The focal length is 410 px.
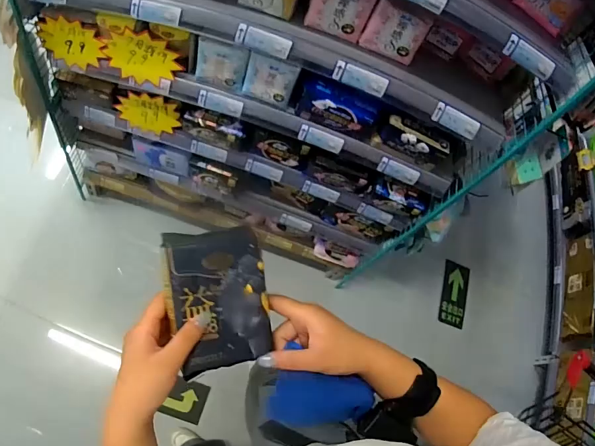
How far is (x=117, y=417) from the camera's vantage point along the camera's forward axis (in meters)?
0.296

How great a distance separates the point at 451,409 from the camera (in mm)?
376

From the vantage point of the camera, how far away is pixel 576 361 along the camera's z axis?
665mm

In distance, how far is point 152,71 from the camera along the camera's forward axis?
2.457ft

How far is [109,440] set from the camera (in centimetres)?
29.3

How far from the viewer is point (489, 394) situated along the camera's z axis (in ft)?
5.848

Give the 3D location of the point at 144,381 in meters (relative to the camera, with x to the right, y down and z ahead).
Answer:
(-0.126, 0.133, 0.306)

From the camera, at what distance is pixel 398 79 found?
66.0cm

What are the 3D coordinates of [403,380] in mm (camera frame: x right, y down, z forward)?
(111, 154, 378)

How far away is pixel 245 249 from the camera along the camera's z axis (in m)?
0.376

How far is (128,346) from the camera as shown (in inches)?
12.75

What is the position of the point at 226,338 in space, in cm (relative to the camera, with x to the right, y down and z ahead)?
(-6.3, 10.5, 35.6)
